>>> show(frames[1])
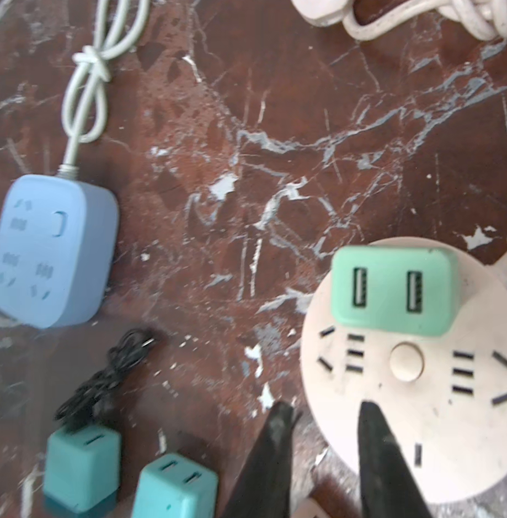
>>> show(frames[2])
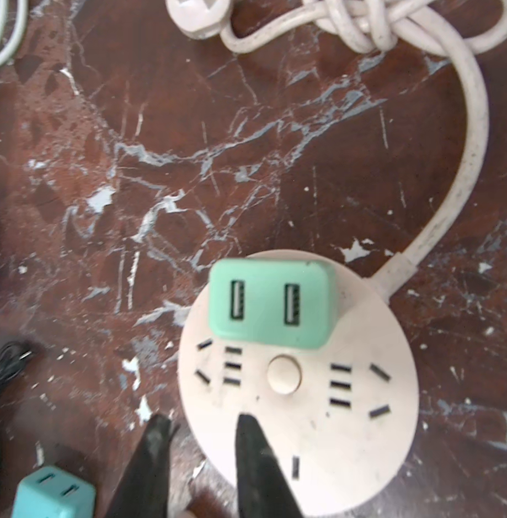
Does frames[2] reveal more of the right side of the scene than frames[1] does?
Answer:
yes
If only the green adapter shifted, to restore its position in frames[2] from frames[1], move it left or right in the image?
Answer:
left
